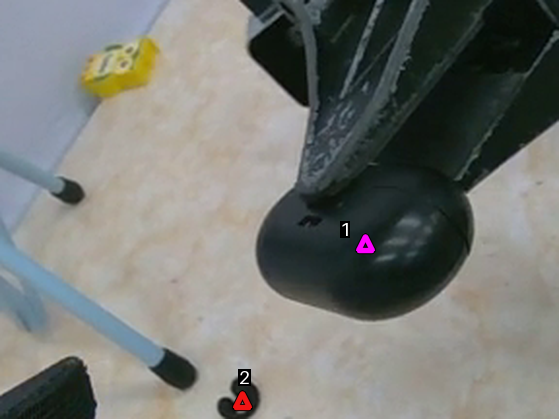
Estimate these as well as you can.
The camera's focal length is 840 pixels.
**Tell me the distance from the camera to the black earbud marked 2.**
approx. 0.505 meters

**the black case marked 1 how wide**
approx. 0.033 meters

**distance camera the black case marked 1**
approx. 0.180 meters

